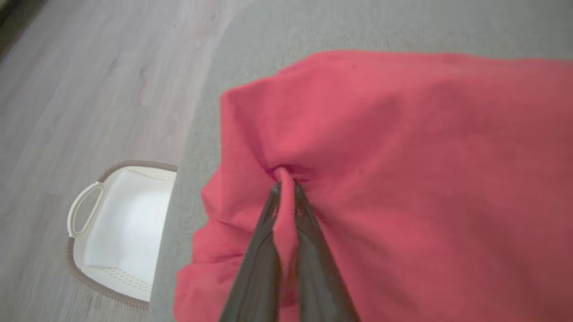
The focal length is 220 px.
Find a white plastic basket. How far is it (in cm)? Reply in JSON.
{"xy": [114, 245], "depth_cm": 44.8}
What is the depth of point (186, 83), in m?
0.75
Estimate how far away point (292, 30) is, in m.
0.21
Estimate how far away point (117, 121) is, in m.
0.74
